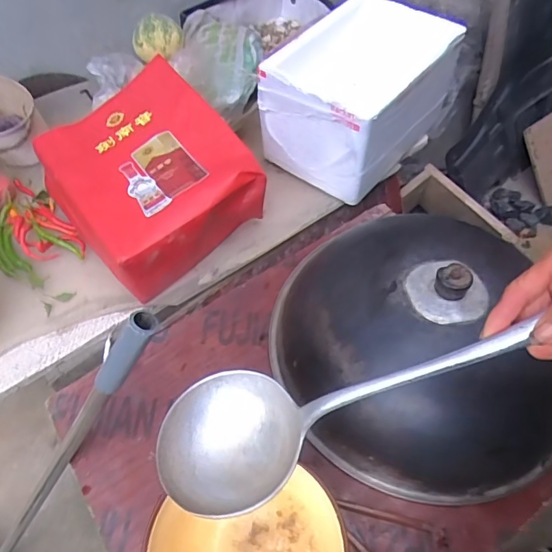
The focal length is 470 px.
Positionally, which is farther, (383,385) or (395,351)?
(395,351)

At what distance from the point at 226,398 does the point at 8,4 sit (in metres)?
1.080

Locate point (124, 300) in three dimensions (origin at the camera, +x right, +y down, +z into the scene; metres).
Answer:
(-0.269, 0.044, 0.836)

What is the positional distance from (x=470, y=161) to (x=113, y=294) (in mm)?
936

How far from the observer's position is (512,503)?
0.492 m

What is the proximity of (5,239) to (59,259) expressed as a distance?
4.43 inches

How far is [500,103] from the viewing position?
45.19 inches

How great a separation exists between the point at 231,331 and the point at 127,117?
0.508 meters

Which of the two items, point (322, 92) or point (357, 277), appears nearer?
point (357, 277)

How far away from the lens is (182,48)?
1.162 m

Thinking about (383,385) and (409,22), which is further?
(409,22)

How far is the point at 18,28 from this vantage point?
1.075 meters

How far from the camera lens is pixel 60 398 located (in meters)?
0.580

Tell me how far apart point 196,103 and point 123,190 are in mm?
220

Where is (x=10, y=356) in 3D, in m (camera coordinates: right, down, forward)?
(-0.447, 0.135, 0.791)

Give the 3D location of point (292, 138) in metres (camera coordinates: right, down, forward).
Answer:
(0.033, -0.267, 0.914)

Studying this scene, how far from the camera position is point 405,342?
490 millimetres

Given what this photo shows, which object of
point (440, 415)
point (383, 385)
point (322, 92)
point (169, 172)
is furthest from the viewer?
point (322, 92)

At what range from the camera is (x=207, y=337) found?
0.626 m

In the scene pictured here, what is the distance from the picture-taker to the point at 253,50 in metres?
1.028

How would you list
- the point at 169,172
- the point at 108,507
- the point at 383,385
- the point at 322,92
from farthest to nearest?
1. the point at 322,92
2. the point at 169,172
3. the point at 108,507
4. the point at 383,385

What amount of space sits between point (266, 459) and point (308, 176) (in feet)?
2.216

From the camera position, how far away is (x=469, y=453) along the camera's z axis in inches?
18.38
